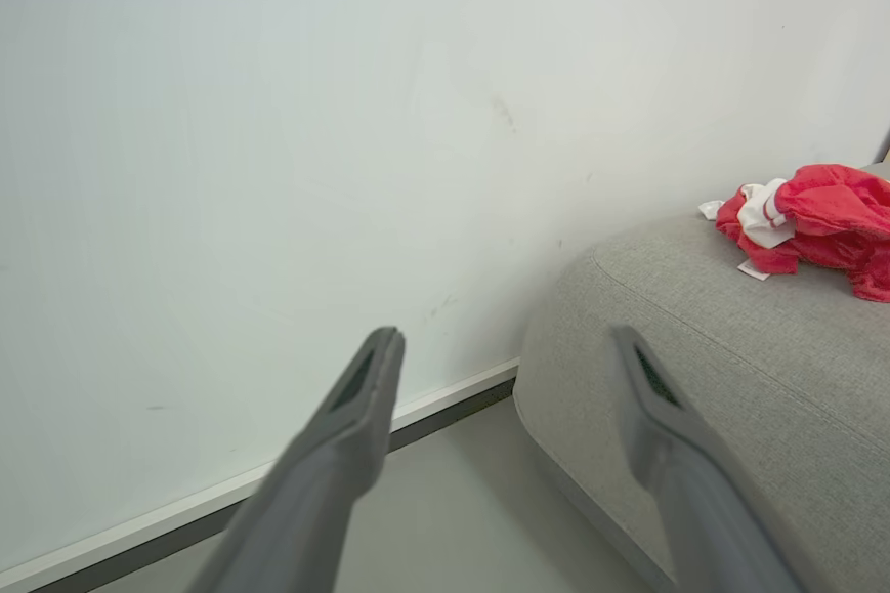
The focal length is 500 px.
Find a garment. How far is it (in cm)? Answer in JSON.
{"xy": [843, 211], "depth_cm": 40.4}
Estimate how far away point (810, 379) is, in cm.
37.1
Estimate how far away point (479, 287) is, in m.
0.63
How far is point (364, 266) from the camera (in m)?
0.50
